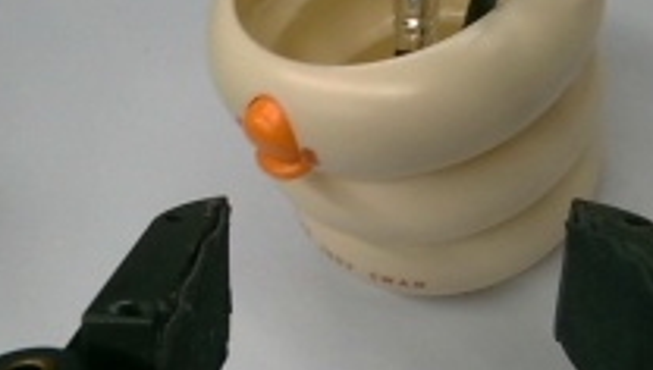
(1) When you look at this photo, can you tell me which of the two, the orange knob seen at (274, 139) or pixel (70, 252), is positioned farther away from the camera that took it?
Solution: In terms of distance to the camera, between the orange knob seen at (274, 139) and pixel (70, 252) the larger belongs to pixel (70, 252).
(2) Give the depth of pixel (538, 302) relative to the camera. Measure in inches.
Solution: Seen from the camera, pixel (538, 302) lies at a depth of 7.9 inches.
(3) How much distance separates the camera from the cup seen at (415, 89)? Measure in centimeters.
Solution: The cup seen at (415, 89) has a depth from the camera of 14.6 centimeters.
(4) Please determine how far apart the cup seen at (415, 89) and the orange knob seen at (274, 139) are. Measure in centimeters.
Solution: The distance of the cup seen at (415, 89) from the orange knob seen at (274, 139) is about 3.4 centimeters.
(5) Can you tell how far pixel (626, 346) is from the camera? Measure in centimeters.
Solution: From the viewpoint of this photo, pixel (626, 346) is 8.2 centimeters away.
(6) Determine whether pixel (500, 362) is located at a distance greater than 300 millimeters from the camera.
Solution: no
